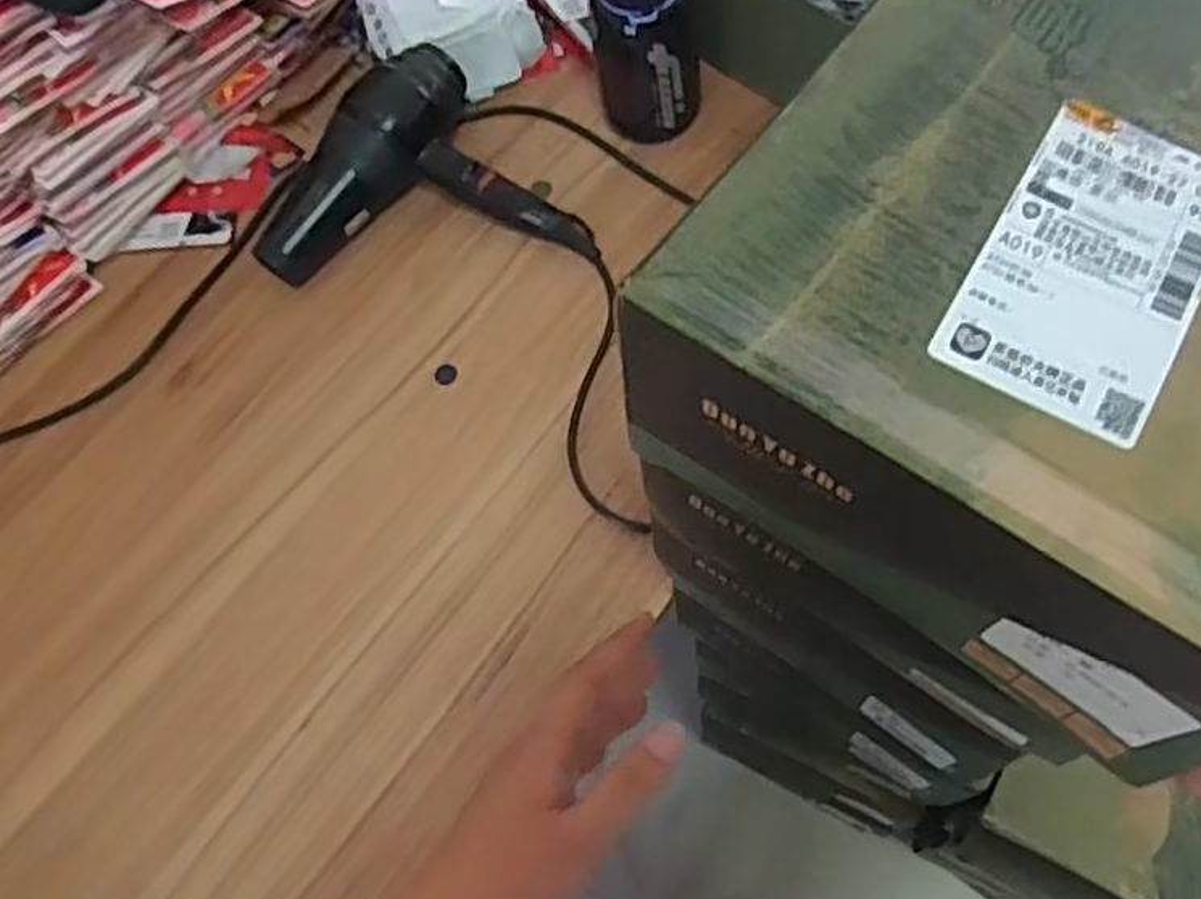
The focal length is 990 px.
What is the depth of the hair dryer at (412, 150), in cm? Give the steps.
Edges: (254, 254), (601, 254)
Physical span ~ 29.5 cm
Apparent span = 601 - 254 = 347 px
Distance = focal length * physical span / apparent span = 990 * 29.5 / 347 = 84.2 cm
